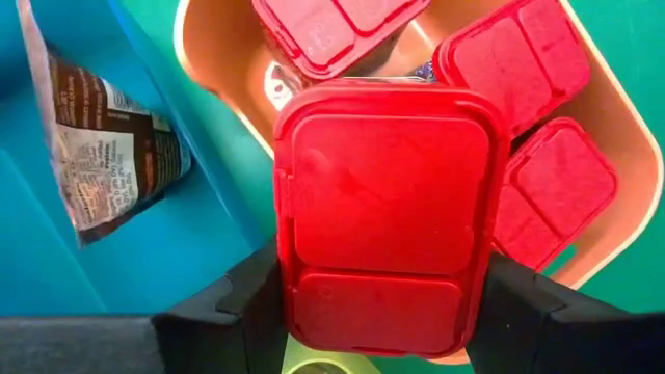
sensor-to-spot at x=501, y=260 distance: 81 millimetres.
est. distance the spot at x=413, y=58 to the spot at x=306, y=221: 176 millimetres.
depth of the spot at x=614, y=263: 241 millimetres.
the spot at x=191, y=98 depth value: 205 millimetres.
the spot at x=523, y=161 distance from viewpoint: 140 millimetres.
